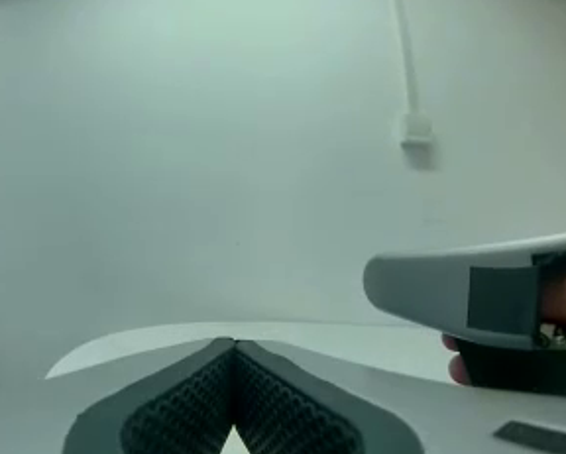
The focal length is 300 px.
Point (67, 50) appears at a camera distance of 84.4cm.
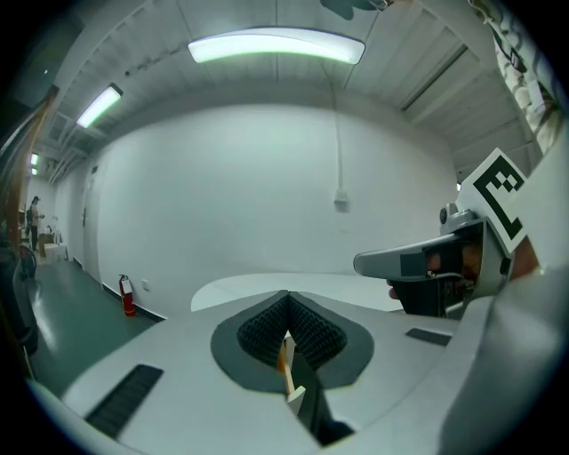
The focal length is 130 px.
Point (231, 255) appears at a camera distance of 93.0cm.
